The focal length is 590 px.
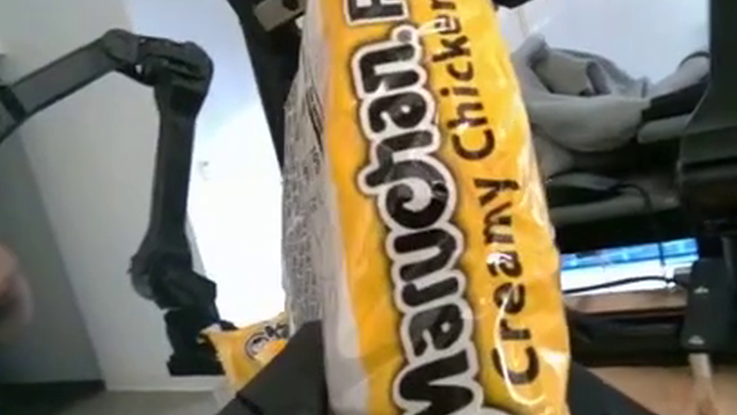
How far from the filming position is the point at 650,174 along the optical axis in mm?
793

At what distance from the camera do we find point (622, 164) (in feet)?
2.852

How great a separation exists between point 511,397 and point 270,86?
181mm

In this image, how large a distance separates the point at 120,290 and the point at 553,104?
128.07 inches

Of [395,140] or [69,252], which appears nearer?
[395,140]

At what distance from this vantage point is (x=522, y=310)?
7.4 cm

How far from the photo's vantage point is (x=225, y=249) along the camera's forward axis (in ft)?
10.784

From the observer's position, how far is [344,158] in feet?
0.285

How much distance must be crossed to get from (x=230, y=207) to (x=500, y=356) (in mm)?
3347

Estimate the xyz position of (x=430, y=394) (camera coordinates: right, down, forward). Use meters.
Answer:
(0.007, 0.023, 0.071)

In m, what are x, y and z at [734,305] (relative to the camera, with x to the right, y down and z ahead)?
(0.275, 0.074, 0.444)

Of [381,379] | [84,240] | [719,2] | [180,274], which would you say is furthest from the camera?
[84,240]

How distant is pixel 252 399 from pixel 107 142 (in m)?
3.642

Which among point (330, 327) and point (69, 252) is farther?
point (69, 252)

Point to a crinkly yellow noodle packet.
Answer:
(433, 231)

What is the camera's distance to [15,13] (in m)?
3.427

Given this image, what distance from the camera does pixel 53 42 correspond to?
3347 mm

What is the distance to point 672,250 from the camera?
0.708 m
